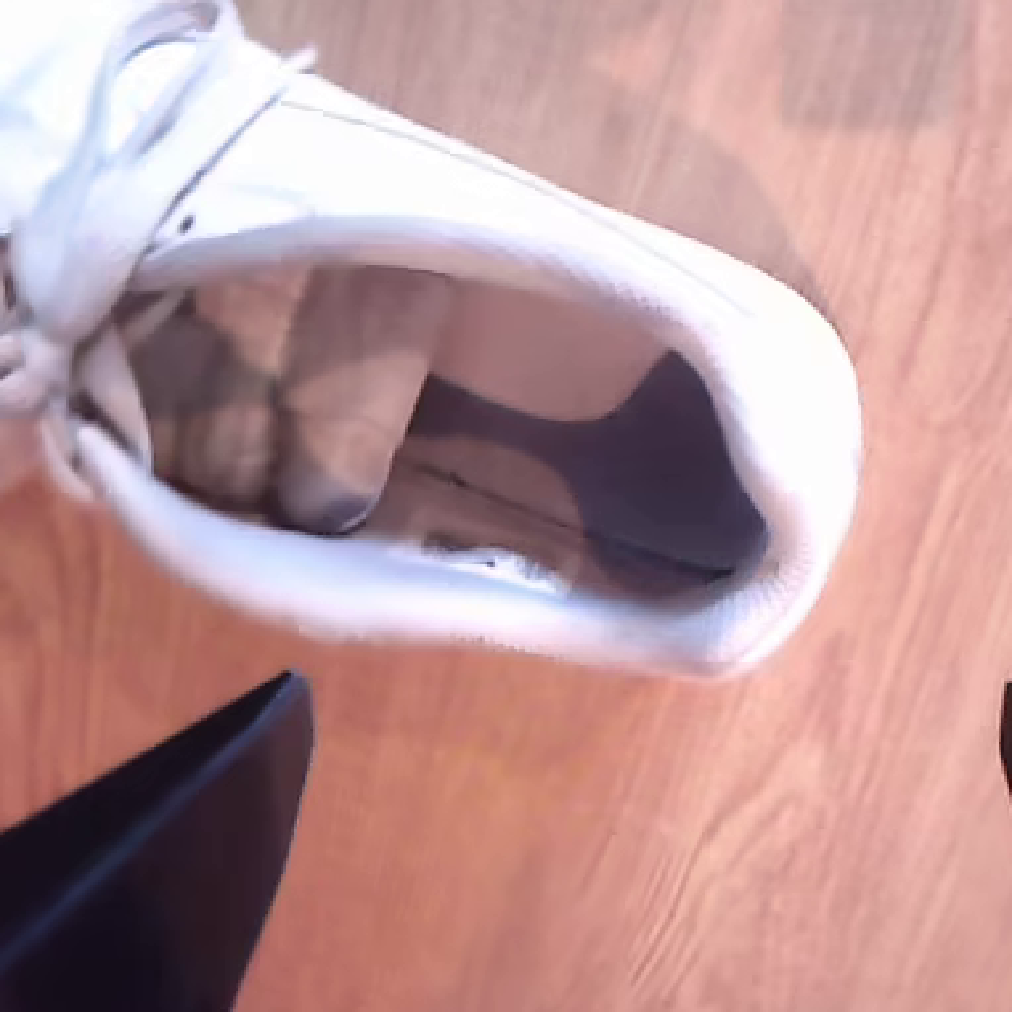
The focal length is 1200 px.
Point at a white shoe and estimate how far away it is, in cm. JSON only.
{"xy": [94, 239], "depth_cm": 20.6}
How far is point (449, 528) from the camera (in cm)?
24.8
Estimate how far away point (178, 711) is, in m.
0.30
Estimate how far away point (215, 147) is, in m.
0.21
